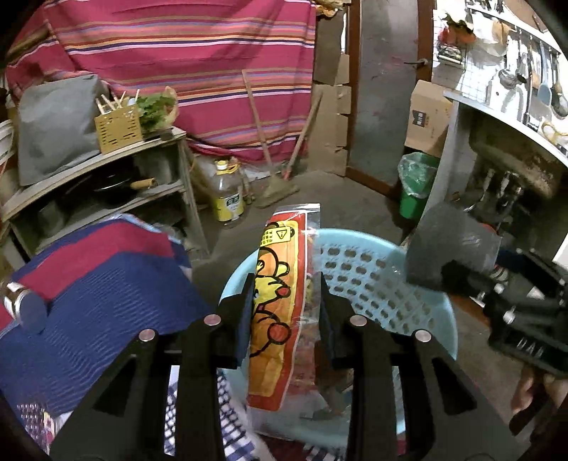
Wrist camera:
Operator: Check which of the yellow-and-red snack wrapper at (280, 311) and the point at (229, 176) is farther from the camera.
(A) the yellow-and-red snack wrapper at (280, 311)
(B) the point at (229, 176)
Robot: B
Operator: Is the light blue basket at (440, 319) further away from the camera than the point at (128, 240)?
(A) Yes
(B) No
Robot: B
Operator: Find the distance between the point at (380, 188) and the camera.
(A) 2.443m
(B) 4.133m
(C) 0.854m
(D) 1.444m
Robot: D
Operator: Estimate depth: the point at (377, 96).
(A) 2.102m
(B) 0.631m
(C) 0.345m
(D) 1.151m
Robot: D
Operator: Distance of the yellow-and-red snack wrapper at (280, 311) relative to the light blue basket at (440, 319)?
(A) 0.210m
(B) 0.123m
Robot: A
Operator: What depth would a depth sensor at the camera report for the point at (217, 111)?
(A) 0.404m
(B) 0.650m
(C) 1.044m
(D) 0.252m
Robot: C
